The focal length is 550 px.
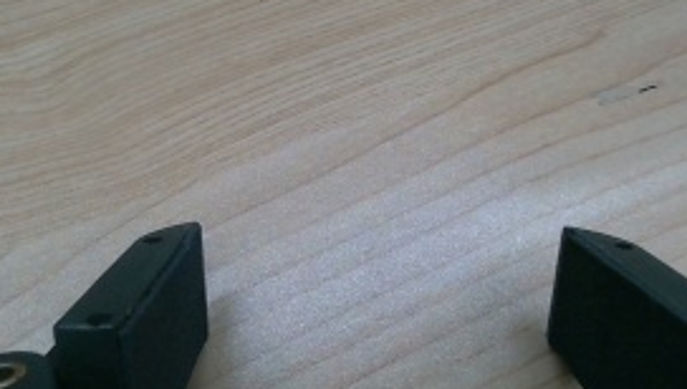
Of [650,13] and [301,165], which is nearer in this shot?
[301,165]

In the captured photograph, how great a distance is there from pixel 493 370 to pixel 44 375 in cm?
7.6

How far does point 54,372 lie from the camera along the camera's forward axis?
0.196 feet

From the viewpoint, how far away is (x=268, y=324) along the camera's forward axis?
10.6 centimetres

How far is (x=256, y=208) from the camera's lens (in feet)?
0.393

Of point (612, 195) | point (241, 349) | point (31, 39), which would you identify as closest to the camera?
point (241, 349)

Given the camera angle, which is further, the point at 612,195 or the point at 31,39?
the point at 31,39

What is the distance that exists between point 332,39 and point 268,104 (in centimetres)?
2.8

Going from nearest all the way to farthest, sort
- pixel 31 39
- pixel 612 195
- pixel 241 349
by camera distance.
1. pixel 241 349
2. pixel 612 195
3. pixel 31 39

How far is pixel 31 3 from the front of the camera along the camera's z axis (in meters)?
0.154

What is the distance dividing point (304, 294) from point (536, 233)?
0.169 ft

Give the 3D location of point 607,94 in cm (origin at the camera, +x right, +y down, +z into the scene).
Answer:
(6.6, -2.5, 14.1)

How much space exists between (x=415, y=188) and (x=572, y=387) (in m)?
0.051

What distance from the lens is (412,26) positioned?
153mm

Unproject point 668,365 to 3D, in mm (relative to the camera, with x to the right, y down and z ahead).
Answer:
(39, 21, 65)

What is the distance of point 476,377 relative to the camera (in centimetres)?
10.1

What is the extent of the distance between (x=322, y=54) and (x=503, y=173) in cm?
5.6

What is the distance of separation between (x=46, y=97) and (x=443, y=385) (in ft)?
0.380

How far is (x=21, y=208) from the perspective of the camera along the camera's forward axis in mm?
118

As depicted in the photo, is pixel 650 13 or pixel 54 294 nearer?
pixel 54 294

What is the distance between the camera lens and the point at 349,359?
0.102 meters

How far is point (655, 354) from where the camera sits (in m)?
0.068

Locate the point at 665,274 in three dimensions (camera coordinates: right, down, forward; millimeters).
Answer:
(43, 11, 74)
